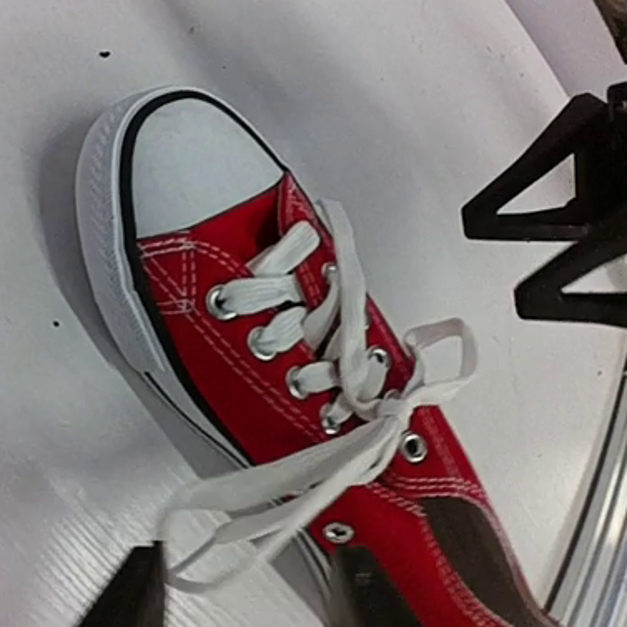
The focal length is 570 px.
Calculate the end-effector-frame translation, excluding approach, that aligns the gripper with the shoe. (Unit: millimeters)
Left 8 mm and up 18 mm
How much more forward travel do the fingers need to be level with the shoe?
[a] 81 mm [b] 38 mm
a
